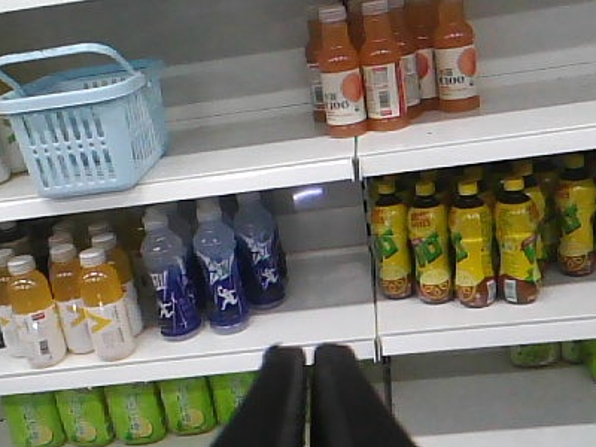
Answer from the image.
In this image, the depth of the spot at (x=505, y=197) is roughly 1134 mm.
By my estimate, the spot at (x=231, y=307) is 1069 mm from the camera.
The distance between the lens and the spot at (x=480, y=285) is 1170 mm.
The 3D distance between the spot at (x=562, y=43) and the spot at (x=231, y=307) comes to 754 mm.
Weighing the spot at (x=562, y=43) against the spot at (x=367, y=48) for camera distance, the nearer is the spot at (x=367, y=48).
The distance from the camera to the spot at (x=166, y=297) comes out to 1054 mm.
The spot at (x=258, y=312) is at a depth of 1119 mm.
The distance of the spot at (x=258, y=312) from the spot at (x=166, y=297) is about 146 mm.
